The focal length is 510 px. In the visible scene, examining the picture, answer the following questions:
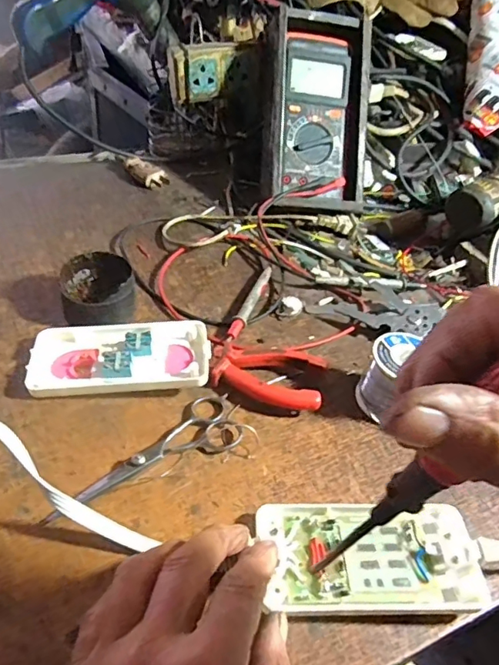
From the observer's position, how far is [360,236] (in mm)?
563

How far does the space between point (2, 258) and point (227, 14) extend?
1.216ft

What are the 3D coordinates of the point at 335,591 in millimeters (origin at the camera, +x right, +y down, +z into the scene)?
(46, 140, 278)

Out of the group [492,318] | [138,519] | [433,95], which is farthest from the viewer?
[433,95]

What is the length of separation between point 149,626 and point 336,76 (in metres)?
0.545

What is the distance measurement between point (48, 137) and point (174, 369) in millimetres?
1601

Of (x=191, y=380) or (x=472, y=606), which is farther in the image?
(x=191, y=380)

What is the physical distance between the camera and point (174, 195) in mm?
591

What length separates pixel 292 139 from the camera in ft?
1.815

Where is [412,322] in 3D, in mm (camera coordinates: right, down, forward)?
(140, -8, 443)

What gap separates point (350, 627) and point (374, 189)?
1.682 ft

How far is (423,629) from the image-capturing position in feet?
0.920

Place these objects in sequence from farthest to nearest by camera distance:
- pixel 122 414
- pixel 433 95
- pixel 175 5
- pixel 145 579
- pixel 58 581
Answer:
pixel 433 95, pixel 175 5, pixel 122 414, pixel 58 581, pixel 145 579

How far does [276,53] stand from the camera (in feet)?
1.744

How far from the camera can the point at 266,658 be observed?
0.781 feet

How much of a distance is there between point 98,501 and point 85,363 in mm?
112

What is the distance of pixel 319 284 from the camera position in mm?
492

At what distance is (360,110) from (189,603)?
0.507m

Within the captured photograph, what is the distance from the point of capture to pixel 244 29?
62.0cm

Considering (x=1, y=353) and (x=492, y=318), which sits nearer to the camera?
(x=492, y=318)

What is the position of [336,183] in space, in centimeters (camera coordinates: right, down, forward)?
(9.4, -16.1, 55.6)

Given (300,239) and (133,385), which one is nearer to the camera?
(133,385)

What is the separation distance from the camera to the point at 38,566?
277 millimetres
